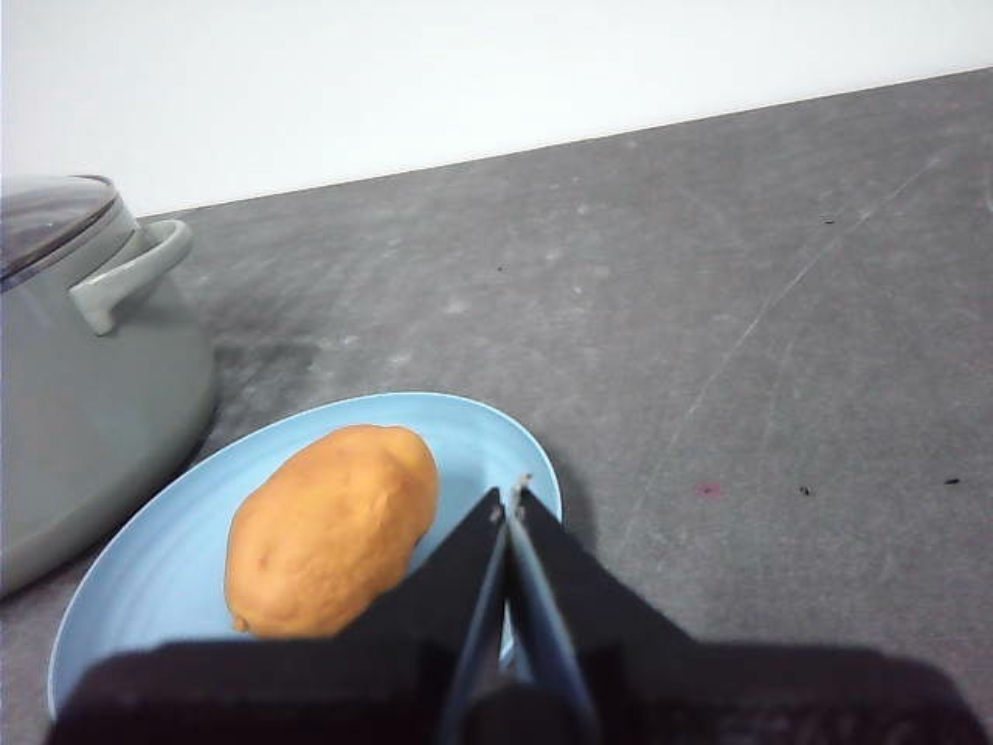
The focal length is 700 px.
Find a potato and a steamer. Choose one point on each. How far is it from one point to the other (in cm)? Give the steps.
Potato: at (329, 530), depth ≈ 24.5 cm
Steamer: at (78, 421), depth ≈ 30.9 cm
Gap across the image ≈ 13.1 cm
Depth gap = 30.9 − 24.5 = 6.4 cm
Straight-line distance = √(gap across the image² + depth gap²) = √(13.1² + 6.4²) = 14.6 cm
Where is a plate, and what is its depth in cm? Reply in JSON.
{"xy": [109, 613], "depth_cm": 28.7}
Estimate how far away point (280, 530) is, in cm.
24.4
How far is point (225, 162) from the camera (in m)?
0.810
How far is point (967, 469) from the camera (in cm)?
26.7
